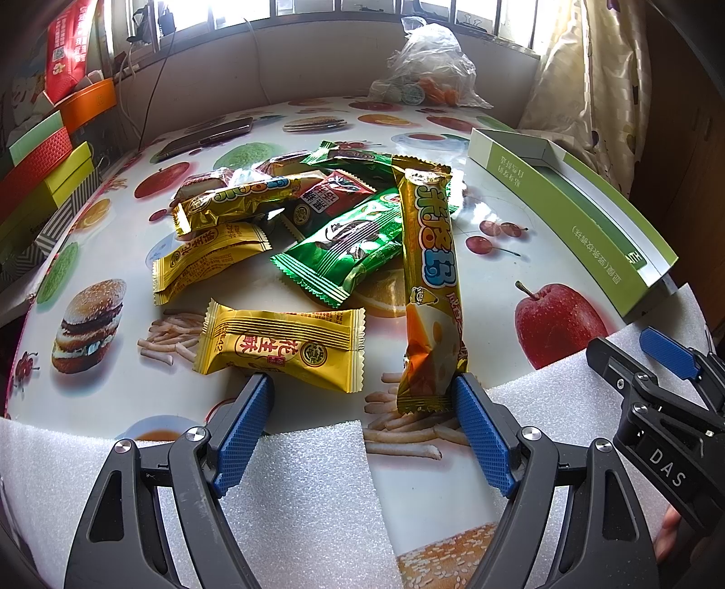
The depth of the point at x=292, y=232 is 18 cm.
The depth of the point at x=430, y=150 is 28 cm.
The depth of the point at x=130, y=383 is 11 cm.
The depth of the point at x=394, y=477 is 10 cm.
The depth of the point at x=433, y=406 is 11 cm.
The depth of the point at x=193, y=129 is 40 cm.
